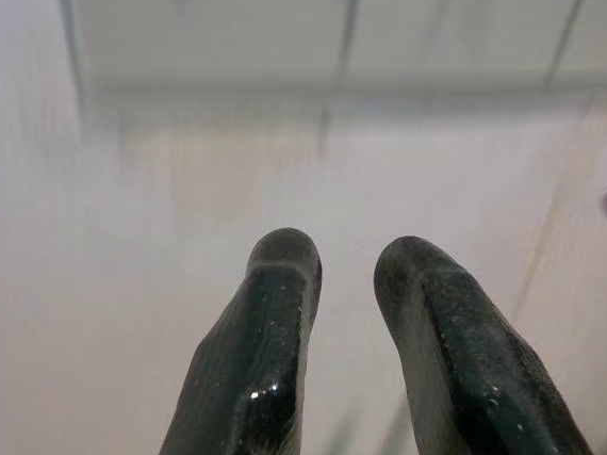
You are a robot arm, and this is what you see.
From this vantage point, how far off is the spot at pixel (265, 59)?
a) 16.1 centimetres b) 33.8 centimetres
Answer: a) 16.1 centimetres
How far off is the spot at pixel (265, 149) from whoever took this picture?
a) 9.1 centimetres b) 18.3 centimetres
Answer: b) 18.3 centimetres
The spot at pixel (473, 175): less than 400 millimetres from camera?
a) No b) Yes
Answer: b) Yes
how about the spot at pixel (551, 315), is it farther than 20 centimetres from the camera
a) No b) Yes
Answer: b) Yes
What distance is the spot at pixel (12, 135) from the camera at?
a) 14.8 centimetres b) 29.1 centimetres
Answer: a) 14.8 centimetres
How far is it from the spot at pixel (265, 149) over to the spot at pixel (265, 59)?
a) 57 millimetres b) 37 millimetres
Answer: b) 37 millimetres
